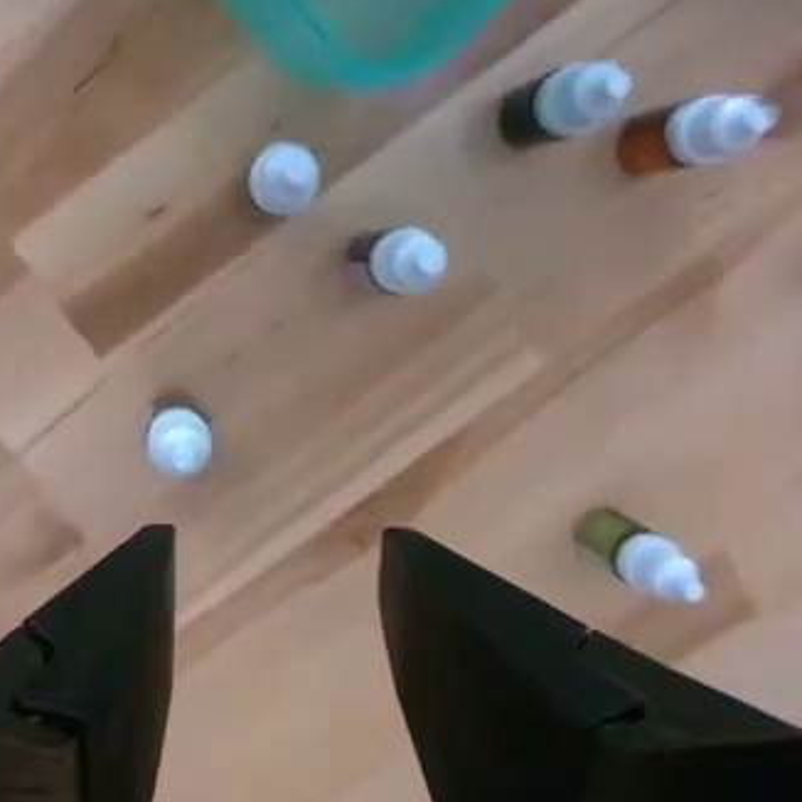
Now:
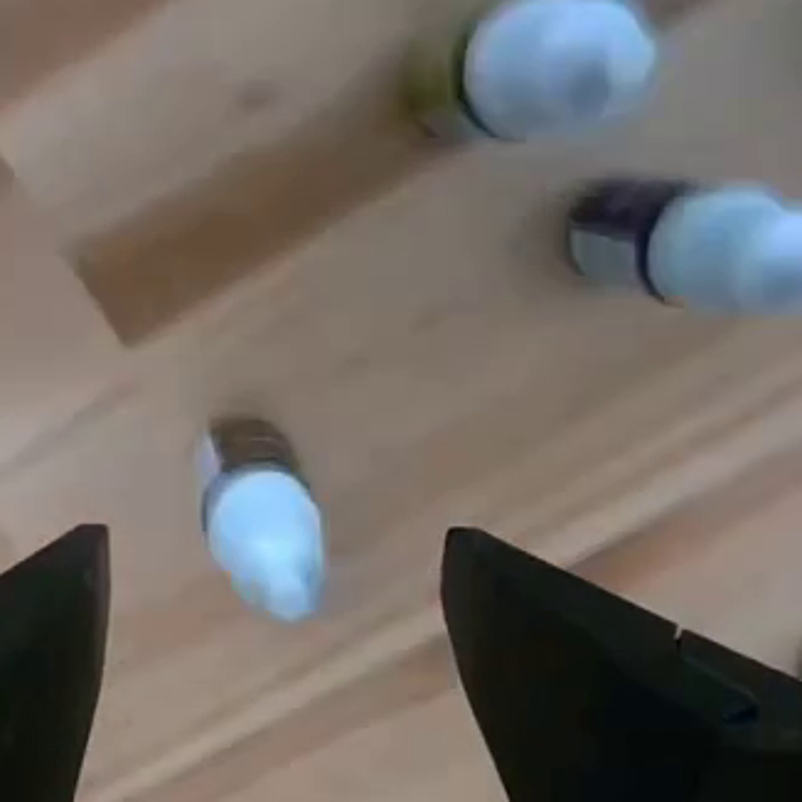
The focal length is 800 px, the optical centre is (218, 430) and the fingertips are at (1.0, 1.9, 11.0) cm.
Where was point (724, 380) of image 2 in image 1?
[465, 347]
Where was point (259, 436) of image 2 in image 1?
[180, 402]
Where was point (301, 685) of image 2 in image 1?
[231, 576]
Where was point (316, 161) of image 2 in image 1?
[195, 239]
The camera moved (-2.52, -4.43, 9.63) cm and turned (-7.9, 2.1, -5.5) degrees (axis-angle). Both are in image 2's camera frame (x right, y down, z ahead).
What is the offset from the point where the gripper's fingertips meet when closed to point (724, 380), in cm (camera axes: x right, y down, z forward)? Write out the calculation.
Same point in image 1: (465, 347)
Lens distortion: small
Without the rotation = (465, 347) rotated by (7.9, -2.1, 5.5) degrees = (450, 258)
Disparity in x = 450 - 724 = -274 px
Pixels from centre = 450 - 218 = 232 px
Depth = (focal length * move right - pixels from centre * move ahead) / disparity = (800 * (-2.52) - 232 * 9.63) / (-274) = (-2016 - 2234.16) / (-274) = -4250.16 / (-274) = 15.5 cm
Right of the camera = (x - centre x) * depth / focal length = (724 - 218) * 15.5 / 800 = 9.8 cm
Down from the camera = (y - centre y) * depth / focal length = (380 - 430) * 15.5 / 800 = -1.0 cm
Offset = (right, down, depth) - fingertips = (9.8, -1.0, 15.5) - (1.0, 1.9, 11.0) = (8.8, -2.9, 4.5) cm
Would closing now pinch that exact spot? no
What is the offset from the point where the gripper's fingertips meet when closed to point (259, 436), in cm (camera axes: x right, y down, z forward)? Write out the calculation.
Same point in image 1: (180, 402)
Lens distortion: small
Without the rotation = (180, 402) rotated by (7.9, -2.1, 5.5) degrees = (158, 285)
Disparity in y = 285 - 436 = -151 px
Pixels from centre = 285 - 430 = -145 px
Depth = (focal length * move down - pixels from centre * move ahead) / disparity = (800 * (-4.43) - (-145) * 9.63) / (-151) = (-3544 - (-1396.35)) / (-151) = -2147.65 / (-151) = 14.2 cm
Right of the camera = (x - centre x) * depth / focal length = (259 - 218) * 14.2 / 800 = 0.7 cm
Down from the camera = (y - centre y) * depth / focal length = (436 - 430) * 14.2 / 800 = 0.1 cm
Offset = (right, down, depth) - fingertips = (0.7, 0.1, 14.2) - (1.0, 1.9, 11.0) = (-0.3, -1.8, 3.2) cm
Would closing now pinch that exact spot? no
